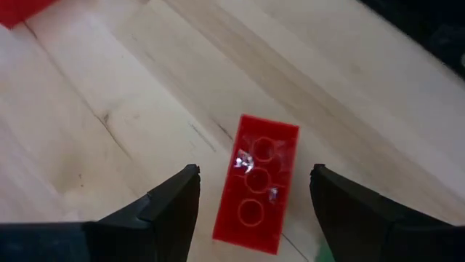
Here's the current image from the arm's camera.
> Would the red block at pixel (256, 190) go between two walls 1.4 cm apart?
nope
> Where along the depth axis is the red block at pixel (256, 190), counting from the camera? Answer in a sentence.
The camera is separated from the red block at pixel (256, 190) by 11.9 cm.
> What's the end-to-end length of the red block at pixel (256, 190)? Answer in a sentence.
In real life, the red block at pixel (256, 190) is about 6.5 cm long.
